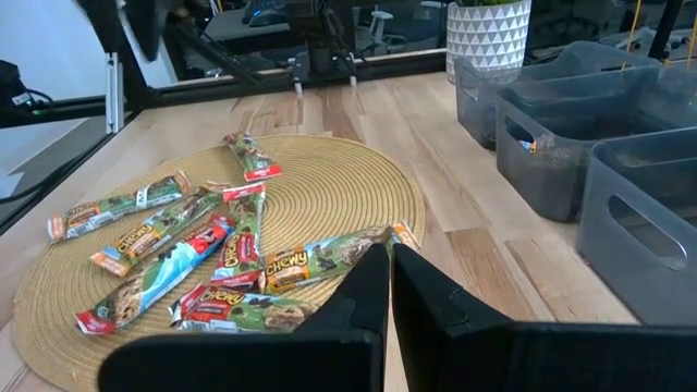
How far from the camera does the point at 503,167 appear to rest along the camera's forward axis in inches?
14.44

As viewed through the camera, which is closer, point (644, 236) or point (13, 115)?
point (644, 236)

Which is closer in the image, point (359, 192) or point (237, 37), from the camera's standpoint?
point (359, 192)

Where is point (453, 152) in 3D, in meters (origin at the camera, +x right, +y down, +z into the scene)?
(0.120, -0.055, 0.425)

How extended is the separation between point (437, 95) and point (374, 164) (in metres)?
0.256

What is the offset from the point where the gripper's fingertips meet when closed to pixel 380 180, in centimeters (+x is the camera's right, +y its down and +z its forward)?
(1.8, -3.8, 27.6)

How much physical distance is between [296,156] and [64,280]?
0.865ft

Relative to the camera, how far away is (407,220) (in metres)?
0.325

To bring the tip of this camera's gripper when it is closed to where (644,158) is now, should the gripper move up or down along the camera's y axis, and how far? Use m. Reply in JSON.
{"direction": "up", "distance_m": 0.047}

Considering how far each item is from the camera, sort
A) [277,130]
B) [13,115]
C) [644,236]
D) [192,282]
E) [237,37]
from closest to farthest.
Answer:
1. [644,236]
2. [192,282]
3. [277,130]
4. [13,115]
5. [237,37]

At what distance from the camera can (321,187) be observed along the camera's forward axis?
15.13 inches

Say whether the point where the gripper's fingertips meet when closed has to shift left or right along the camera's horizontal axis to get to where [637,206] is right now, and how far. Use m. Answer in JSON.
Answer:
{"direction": "right", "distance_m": 0.154}

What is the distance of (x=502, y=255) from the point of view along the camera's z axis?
279mm

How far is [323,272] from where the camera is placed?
0.859 ft

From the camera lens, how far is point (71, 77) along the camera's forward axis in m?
2.051

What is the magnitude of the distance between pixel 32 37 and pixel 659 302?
8.674 feet

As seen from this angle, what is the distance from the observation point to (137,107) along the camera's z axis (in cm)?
67.8

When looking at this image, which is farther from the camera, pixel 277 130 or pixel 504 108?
pixel 277 130

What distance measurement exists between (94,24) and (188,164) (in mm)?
349

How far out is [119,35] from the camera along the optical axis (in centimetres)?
60.1

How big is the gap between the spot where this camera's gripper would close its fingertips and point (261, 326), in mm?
149

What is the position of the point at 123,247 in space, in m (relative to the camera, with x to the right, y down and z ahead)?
(-0.203, 0.043, 0.309)

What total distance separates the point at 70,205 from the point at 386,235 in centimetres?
37.8

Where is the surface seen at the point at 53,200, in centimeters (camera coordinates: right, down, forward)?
(-36.3, 0.3, 42.2)

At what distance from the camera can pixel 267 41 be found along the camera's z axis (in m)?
1.003

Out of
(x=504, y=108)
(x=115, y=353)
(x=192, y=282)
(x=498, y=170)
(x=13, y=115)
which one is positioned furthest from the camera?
(x=13, y=115)

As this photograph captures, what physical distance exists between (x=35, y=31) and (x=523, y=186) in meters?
2.554
